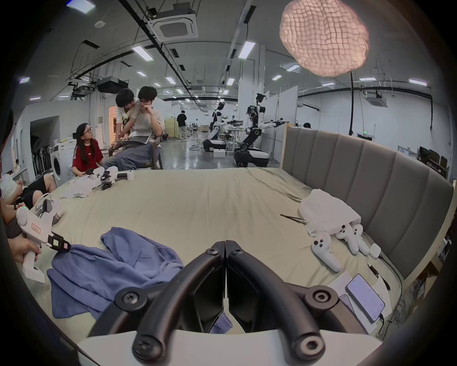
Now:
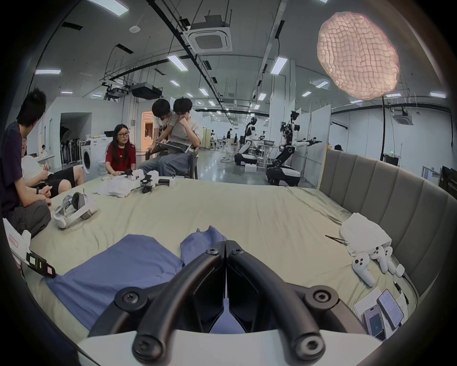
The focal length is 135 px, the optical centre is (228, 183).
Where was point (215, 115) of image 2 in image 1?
[184, 103]
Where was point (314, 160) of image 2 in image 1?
[283, 141]
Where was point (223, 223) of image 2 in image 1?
[170, 209]
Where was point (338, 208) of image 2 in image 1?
[300, 185]
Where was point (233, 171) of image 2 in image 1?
[202, 158]
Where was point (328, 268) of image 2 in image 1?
[279, 252]
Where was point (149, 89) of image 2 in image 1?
[115, 83]
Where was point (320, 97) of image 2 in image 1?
[291, 81]
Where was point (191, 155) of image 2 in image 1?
[151, 145]
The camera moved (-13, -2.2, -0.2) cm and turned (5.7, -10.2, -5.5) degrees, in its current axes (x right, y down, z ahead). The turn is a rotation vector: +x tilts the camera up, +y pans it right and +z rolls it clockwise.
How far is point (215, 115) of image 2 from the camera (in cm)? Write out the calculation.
Same point in image 1: (184, 103)
Lens distortion: too large to triangulate
Estimated depth ≈ 691.1 cm
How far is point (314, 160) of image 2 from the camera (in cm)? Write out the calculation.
Same point in image 1: (283, 141)
Lens distortion: too large to triangulate
Estimated depth ≈ 264.0 cm
